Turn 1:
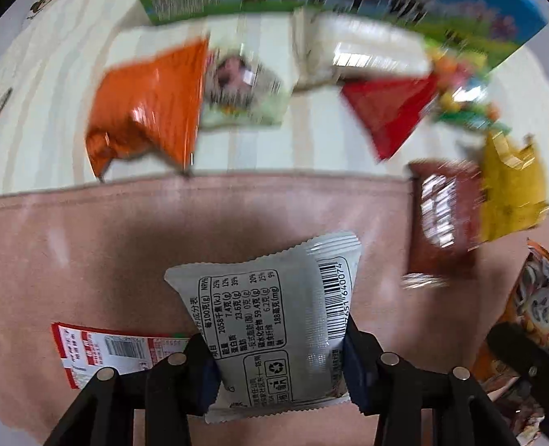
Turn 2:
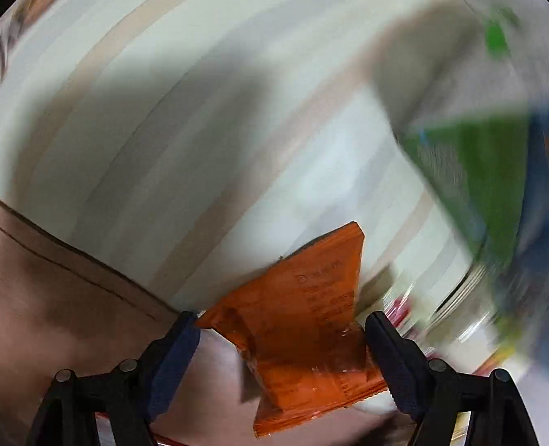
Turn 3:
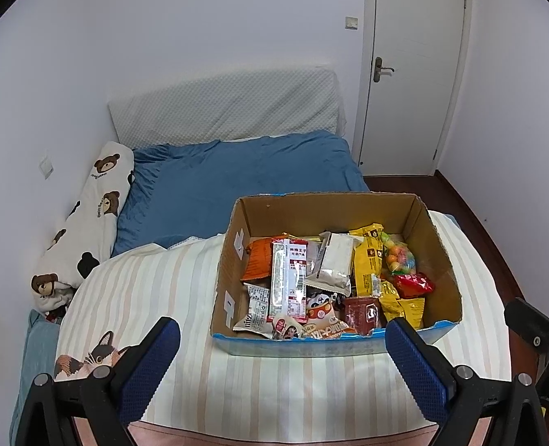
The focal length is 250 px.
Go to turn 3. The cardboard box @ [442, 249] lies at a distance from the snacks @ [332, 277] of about 179 millimeters.
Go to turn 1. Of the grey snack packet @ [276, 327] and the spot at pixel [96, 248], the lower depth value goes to the grey snack packet @ [276, 327].
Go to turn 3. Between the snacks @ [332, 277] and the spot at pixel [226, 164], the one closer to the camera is the snacks @ [332, 277].
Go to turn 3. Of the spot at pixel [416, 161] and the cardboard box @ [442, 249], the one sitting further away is the spot at pixel [416, 161].
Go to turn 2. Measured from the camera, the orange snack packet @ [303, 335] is 101 millimeters away.
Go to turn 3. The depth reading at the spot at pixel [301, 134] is 1522 millimeters.
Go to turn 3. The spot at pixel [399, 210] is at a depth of 424 millimeters.
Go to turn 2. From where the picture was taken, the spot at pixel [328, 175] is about 106 millimeters away.
